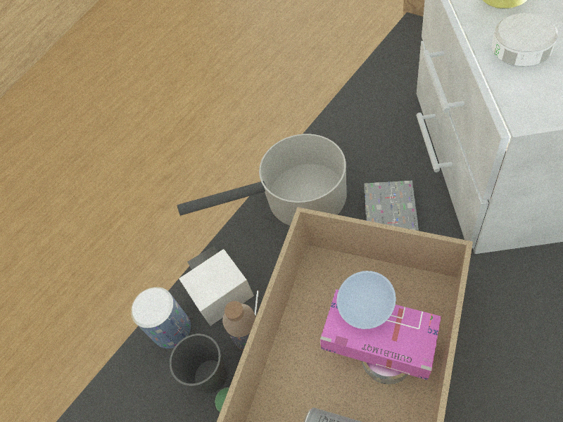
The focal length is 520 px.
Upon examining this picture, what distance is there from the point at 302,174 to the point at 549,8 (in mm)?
537

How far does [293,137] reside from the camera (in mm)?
1052

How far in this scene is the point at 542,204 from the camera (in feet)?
2.72

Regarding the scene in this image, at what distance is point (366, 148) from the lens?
1.13 m

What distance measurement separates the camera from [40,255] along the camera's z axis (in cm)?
228.6

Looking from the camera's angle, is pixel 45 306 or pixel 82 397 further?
pixel 45 306

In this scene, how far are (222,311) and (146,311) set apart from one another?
0.468 feet

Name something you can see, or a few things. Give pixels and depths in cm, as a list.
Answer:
- box (216, 286): 91.4 cm
- pot (292, 179): 110.4 cm
- can (524, 39): 73.7 cm
- cup (198, 363): 90.1 cm

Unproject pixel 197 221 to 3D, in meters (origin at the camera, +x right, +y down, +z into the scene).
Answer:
(-0.369, 0.045, 2.263)

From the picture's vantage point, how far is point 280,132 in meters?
2.48

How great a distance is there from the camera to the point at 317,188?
1081 millimetres

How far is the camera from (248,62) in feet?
9.20

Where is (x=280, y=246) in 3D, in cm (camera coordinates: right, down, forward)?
(-0.2, 7.0, 102.1)

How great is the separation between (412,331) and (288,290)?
0.779 feet

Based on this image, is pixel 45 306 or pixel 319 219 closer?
pixel 319 219

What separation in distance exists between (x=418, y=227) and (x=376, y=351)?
27.9cm

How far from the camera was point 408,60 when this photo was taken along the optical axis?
1.26m

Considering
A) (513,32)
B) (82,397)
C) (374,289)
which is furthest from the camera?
(82,397)
